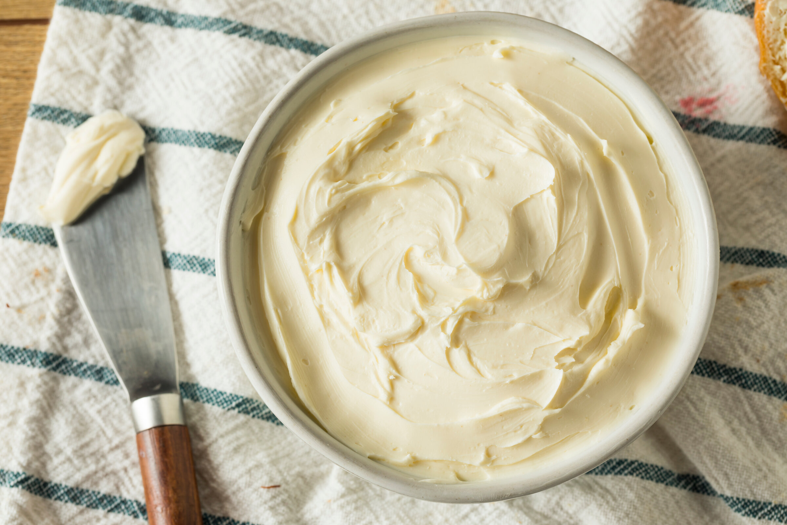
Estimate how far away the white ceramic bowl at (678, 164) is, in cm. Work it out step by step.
Opposite edges: (215, 255), (720, 255)
True size ≈ 14.9 cm
Size in pixels = 720 - 215 = 505 px
Focal length ≈ 1680 px
Distance from the camera = focal length * true size / size in pixels = 1680 * 14.9 / 505 = 49.6 cm
